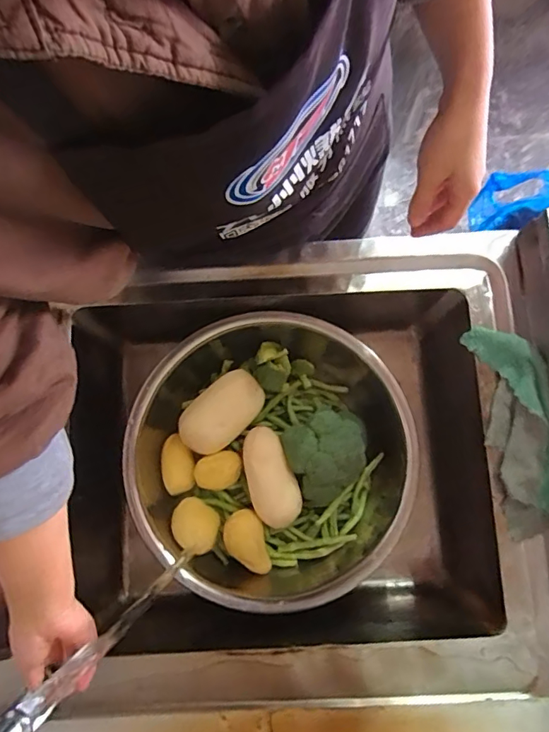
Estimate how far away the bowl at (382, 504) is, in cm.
70.5
